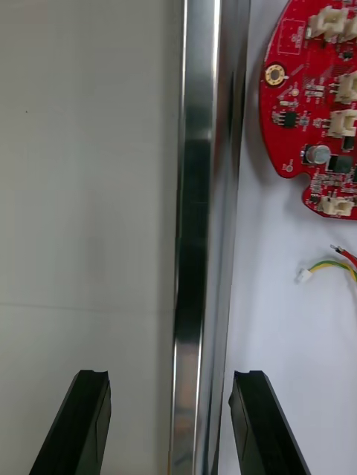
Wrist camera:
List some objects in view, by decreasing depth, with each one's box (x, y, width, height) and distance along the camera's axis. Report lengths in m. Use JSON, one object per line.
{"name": "thin multicolored wire", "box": [309, 261, 48, 22], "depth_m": 0.124}
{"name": "red circuit board", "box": [260, 0, 97, 220], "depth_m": 0.095}

